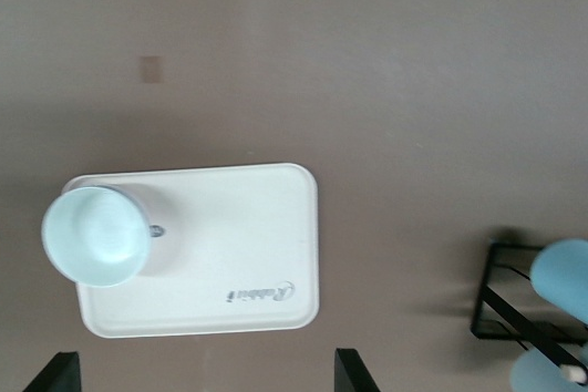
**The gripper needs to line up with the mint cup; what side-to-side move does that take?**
Left: 162 mm

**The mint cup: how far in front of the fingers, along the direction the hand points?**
354 mm

